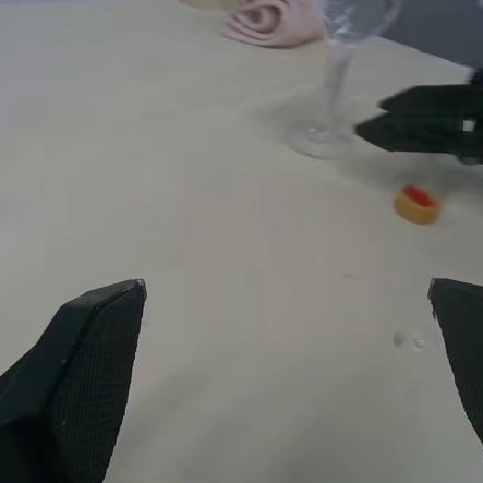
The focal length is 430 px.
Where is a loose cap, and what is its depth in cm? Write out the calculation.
Pixel: (417, 204)
Edge pixels: (397, 195), (437, 215)
Size in the image = √((437 − 397)² + (215 − 195)²) = 45 px
Actual size ≈ 3.1 cm
Distance = focal length × actual size ÷ size in the image = 430 × 3.1 ÷ 45 = 29.6 cm
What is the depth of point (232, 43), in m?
0.586
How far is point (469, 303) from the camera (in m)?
0.086
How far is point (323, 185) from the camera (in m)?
0.327
